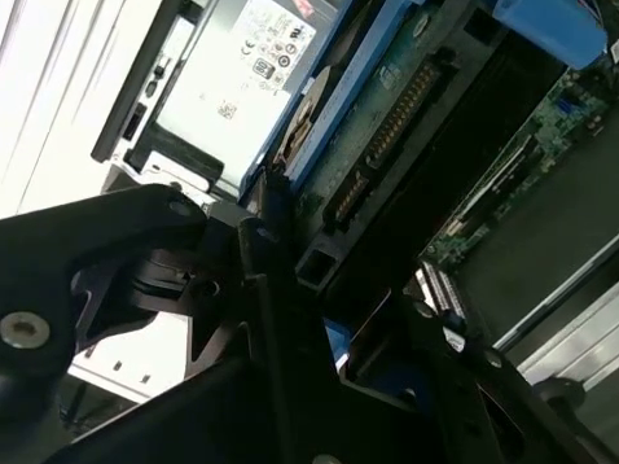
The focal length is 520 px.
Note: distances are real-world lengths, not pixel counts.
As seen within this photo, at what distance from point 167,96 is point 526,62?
257mm

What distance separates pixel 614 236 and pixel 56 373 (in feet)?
1.285

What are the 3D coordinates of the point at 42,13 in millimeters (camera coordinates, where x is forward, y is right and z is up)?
(441, -233, 191)

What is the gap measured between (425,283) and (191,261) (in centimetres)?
39.9

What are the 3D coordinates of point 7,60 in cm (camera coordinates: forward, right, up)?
(45.8, -27.6, 15.7)

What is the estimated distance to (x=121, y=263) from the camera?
0.102m

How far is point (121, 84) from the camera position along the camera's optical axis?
303 mm

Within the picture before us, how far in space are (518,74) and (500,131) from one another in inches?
0.46

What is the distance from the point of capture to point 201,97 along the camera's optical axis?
322 mm

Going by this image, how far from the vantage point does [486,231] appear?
0.536 metres

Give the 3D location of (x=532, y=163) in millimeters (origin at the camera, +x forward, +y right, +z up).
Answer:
(498, 211, 64)

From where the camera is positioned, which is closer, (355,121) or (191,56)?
(355,121)

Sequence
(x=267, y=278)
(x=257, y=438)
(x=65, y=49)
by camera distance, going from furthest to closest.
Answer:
(x=65, y=49), (x=267, y=278), (x=257, y=438)

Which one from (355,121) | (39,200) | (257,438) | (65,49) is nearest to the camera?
(257,438)

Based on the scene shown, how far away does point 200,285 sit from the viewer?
11.5 centimetres

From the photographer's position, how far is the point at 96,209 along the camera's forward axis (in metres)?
0.098

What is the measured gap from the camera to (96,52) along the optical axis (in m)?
0.457

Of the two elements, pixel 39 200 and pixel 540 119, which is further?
pixel 39 200

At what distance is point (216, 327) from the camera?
113mm

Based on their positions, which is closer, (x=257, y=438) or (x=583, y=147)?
(x=257, y=438)

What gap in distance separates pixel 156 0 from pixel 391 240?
23.0cm

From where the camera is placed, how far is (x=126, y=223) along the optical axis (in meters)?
0.099
